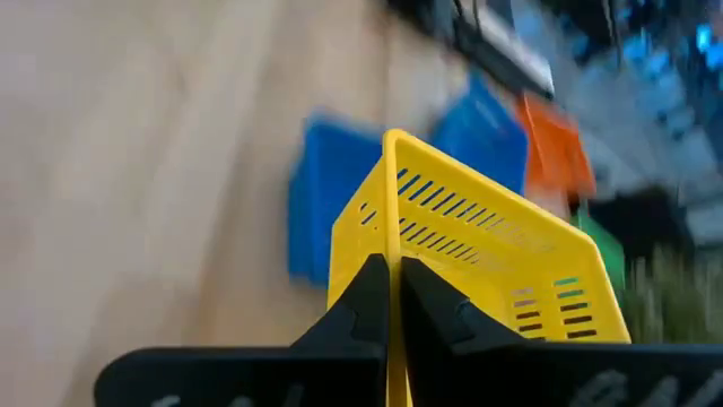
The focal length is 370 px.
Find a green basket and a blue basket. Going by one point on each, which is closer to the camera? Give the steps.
Green basket: pixel (616, 252), depth ≈ 48.4 cm
Blue basket: pixel (342, 147), depth ≈ 28.9 cm
Compare the depths: 28.9 < 48.4
Answer: blue basket
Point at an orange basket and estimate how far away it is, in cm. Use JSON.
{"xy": [558, 165], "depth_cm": 53.9}
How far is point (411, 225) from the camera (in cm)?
17.2
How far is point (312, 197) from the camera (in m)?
0.248
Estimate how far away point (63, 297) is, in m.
0.188
